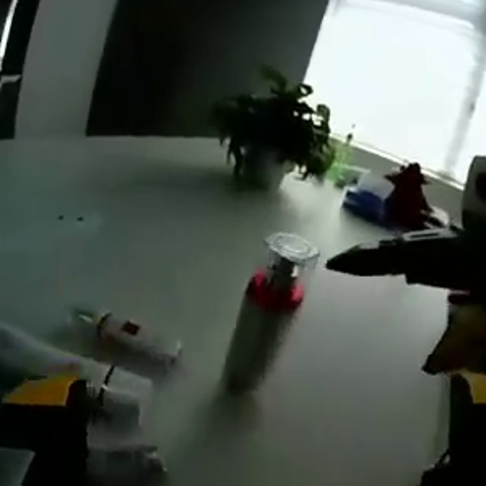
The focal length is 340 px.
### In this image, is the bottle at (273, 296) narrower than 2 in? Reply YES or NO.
YES

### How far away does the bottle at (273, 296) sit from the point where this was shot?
The depth is 9.7 in.

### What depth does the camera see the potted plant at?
37.0 in from the camera.

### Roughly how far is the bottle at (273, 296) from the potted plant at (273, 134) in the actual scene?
They're about 29.7 in apart.

